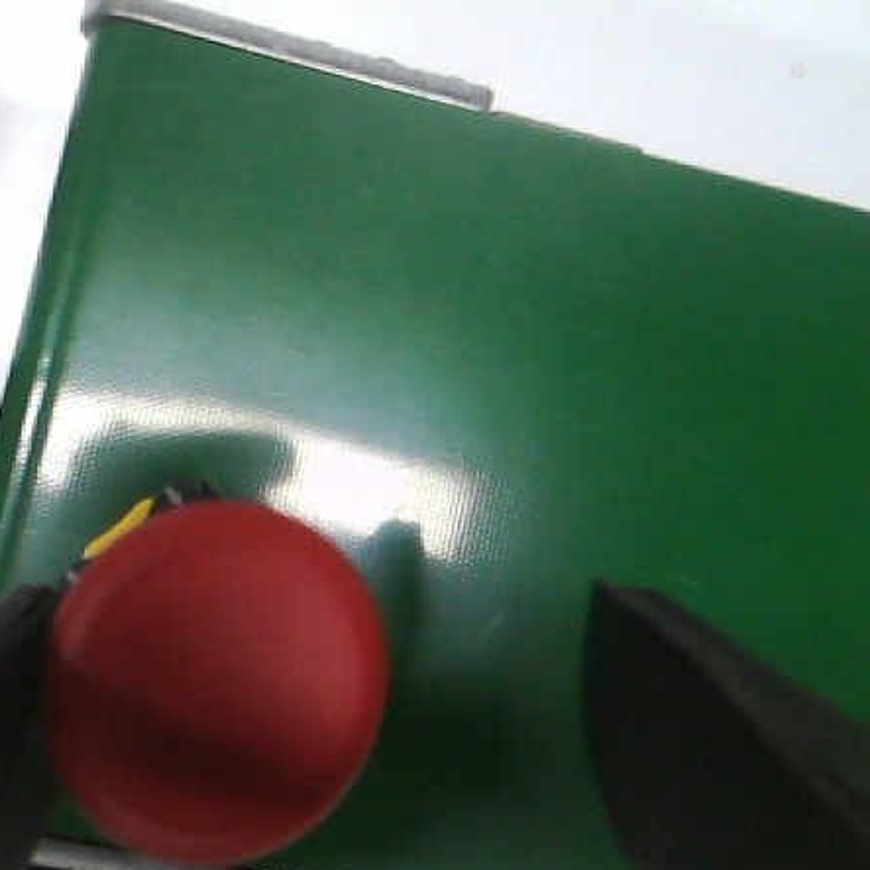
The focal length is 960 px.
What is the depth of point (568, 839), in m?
0.186
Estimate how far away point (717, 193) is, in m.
0.195
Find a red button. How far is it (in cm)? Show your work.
Position in the image: (220, 652)
Opposite edges: (216, 503), (216, 863)
Size in pixels = 863 - 503 = 360 px
Physical size ≈ 3.9 cm
Depth = focal length × physical size / size in pixels = 960 × 3.9 / 360 = 10.4 cm
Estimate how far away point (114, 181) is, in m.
0.181
